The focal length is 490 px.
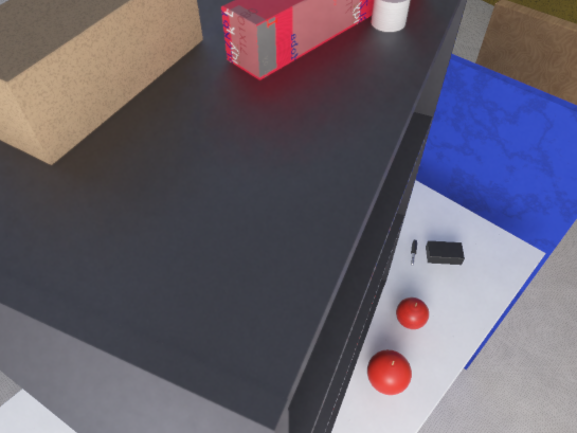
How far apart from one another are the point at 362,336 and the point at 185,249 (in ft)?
2.263

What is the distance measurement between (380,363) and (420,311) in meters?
0.134

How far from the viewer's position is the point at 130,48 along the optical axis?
1.081 feet

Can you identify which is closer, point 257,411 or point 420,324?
point 257,411

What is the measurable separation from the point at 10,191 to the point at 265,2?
21.2 cm

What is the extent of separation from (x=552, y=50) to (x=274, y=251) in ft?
5.954

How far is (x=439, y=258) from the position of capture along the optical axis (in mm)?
998

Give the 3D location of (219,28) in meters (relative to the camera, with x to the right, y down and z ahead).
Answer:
(-0.058, -0.158, 0.409)

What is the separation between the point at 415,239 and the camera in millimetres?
1040

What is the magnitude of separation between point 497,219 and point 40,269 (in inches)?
46.46

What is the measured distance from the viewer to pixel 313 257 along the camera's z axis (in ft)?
0.859

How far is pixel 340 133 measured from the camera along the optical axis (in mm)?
324

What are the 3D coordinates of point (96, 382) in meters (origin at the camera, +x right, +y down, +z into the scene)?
(-0.119, 0.103, 0.298)

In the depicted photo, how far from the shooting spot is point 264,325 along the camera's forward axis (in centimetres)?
23.7

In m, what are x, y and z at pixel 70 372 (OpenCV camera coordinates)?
(-0.141, 0.101, 0.310)

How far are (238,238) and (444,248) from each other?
817 mm

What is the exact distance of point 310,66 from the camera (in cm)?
37.3

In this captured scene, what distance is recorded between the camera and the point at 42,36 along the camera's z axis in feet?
0.945

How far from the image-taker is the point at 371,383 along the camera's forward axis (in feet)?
2.706
